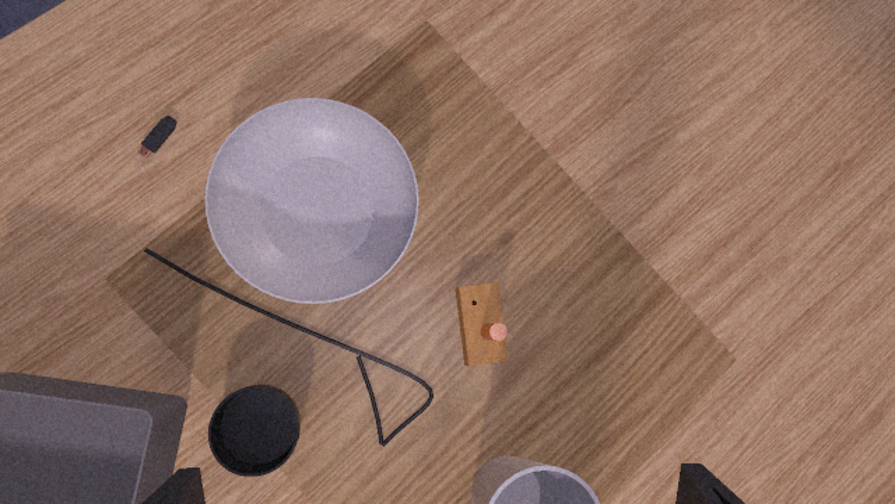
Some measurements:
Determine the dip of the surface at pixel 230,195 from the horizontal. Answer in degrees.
47
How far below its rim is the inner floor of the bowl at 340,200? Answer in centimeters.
4
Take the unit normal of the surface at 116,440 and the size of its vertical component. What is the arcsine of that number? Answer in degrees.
90
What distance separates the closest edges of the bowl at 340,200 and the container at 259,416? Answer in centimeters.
6
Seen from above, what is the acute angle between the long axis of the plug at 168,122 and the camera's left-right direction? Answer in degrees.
56
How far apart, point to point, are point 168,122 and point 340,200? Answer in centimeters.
15
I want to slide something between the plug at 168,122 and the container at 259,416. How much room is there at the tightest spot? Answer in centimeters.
20
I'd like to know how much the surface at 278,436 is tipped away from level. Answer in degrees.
0
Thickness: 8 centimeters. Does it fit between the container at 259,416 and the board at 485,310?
Yes
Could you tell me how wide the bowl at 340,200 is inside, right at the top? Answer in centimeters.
15
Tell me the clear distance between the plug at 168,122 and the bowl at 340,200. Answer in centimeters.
6
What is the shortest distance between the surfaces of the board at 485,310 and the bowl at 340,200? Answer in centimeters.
6
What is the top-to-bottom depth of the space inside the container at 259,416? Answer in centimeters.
3
